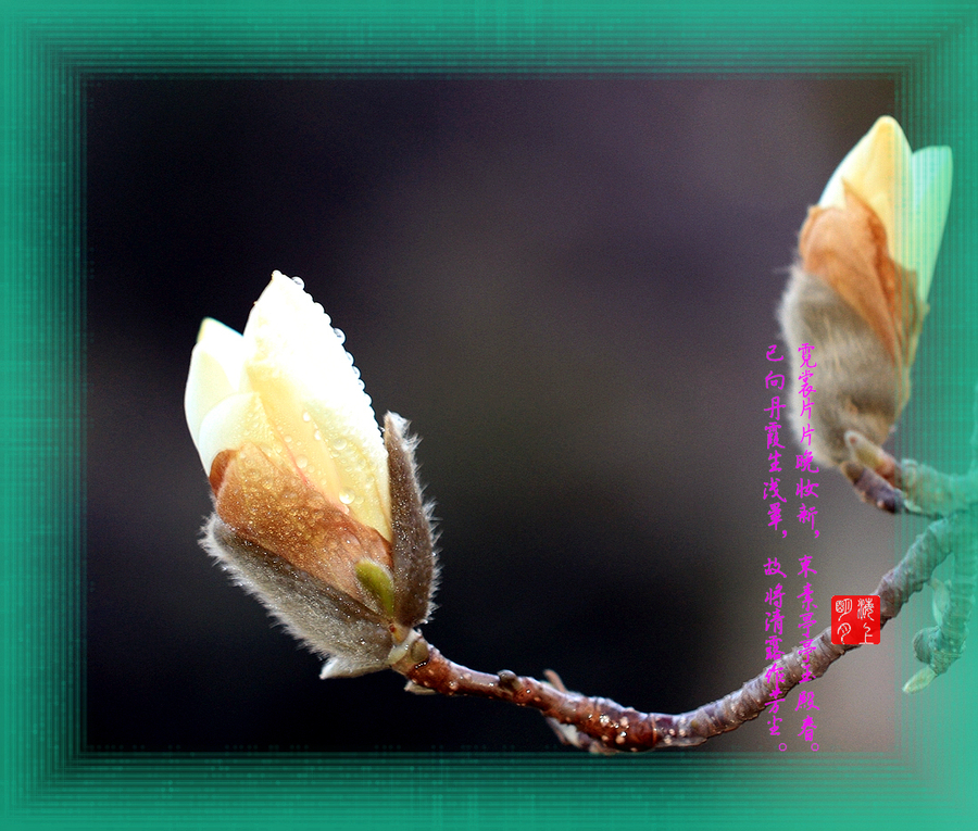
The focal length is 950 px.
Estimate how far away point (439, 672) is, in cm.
13.3
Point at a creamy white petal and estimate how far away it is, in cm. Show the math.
Pixel: (317, 400)
Edges: (265, 289), (387, 539)
Size in the image = √((387 - 265)² + (539 - 289)²) = 278 px
Real size ≈ 3.7 cm
Depth = focal length × real size / size in the image = 950 × 3.7 / 278 = 12.6 cm
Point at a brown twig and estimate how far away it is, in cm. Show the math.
Pixel: (685, 726)
Edges: (415, 691), (972, 530)
Size in the image = √((972 - 415)² + (691 - 530)²) = 580 px
Real size ≈ 8.1 cm
Depth = focal length × real size / size in the image = 950 × 8.1 / 580 = 13.3 cm
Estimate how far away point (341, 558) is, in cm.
12.6
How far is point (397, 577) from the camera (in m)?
0.128
